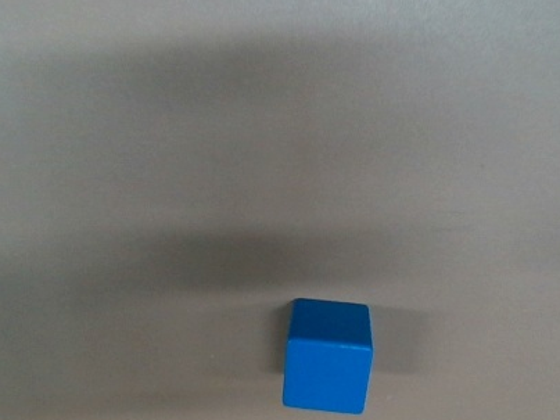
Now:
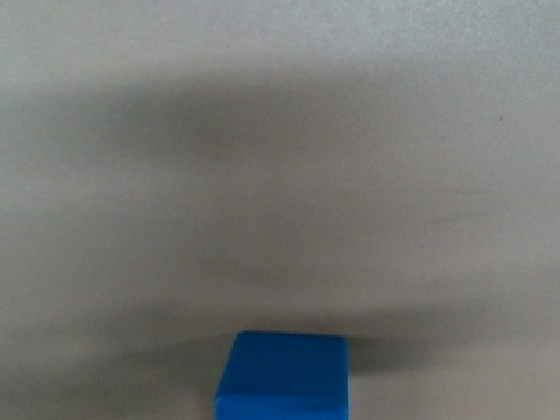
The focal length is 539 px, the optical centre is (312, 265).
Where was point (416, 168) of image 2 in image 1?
[425, 191]
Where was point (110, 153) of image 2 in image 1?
[217, 172]
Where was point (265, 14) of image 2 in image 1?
[330, 87]
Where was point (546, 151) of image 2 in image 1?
[513, 184]
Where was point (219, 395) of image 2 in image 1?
[288, 338]
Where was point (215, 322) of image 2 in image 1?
[279, 289]
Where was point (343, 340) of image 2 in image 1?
[367, 306]
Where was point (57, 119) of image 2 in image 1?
[183, 149]
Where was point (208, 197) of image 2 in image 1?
[282, 204]
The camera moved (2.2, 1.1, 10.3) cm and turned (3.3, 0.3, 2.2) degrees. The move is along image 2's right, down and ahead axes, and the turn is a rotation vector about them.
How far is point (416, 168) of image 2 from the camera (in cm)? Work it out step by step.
In image 1: (425, 191)
Lens distortion: small
With the camera's turn undone = (425, 191) rotated by (-3.3, -0.3, -2.2) degrees = (419, 218)
Disparity in y = 218 - 168 = 50 px
Pixels from centre = 218 - 265 = -47 px
Depth = (focal length × move down - pixels from centre × move ahead) / disparity = (539 × 1.1 - (-47) × 10.3) / 50 = (592.9 - (-484.1)) / 50 = 1077 / 50 = 21.5 cm
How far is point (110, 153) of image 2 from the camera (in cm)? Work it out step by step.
In image 1: (217, 172)
Lens distortion: small
With the camera's turn undone = (217, 172) rotated by (-3.3, -0.3, -2.2) degrees = (212, 207)
Disparity in x = 212 - 110 = 102 px
Pixels from centre = 212 - 312 = -100 px
Depth = (focal length × move right - pixels from centre × move ahead) / disparity = (539 × 2.2 - (-100) × 10.3) / 102 = (1185.8 - (-1030)) / 102 = 2215.8 / 102 = 21.7 cm
